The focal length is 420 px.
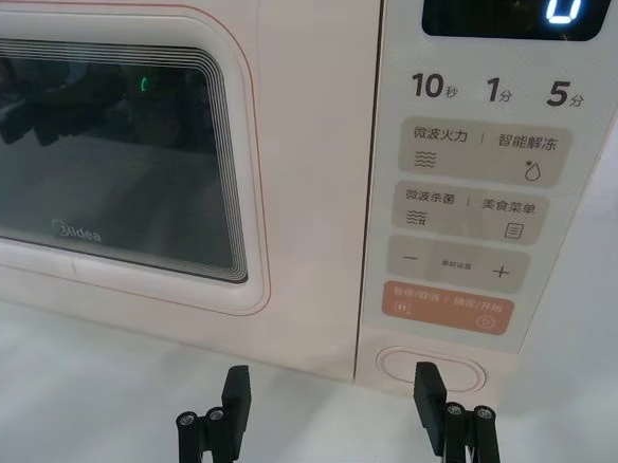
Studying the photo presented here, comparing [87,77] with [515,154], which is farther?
[87,77]

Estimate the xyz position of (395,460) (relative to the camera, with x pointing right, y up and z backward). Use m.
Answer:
(0.047, -0.125, -0.224)

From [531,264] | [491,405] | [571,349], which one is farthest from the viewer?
[571,349]

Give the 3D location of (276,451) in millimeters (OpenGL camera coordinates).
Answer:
(-18, -122, -228)

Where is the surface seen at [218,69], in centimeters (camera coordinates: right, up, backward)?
(-3.6, 6.4, -16.5)

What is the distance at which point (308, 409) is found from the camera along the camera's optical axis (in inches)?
9.81

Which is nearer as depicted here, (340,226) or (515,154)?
(515,154)

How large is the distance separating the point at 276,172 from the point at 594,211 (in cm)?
45.8

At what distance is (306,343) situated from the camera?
237 millimetres

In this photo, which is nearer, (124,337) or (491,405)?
(491,405)

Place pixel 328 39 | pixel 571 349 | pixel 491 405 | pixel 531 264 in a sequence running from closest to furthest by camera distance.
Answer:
pixel 328 39, pixel 531 264, pixel 491 405, pixel 571 349

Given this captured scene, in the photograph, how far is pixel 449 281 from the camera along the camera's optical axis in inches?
7.30

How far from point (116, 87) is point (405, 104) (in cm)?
12.6

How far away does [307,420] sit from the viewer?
9.58 inches

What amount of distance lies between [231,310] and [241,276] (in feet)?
0.09

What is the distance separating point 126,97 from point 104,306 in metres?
0.16

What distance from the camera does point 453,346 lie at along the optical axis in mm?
206

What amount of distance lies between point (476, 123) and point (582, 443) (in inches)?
7.99

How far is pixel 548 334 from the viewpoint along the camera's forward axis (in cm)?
29.5

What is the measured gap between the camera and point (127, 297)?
0.27 m

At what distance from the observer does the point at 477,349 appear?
0.665ft

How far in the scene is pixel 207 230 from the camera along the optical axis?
0.719 feet

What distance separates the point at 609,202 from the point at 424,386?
443mm
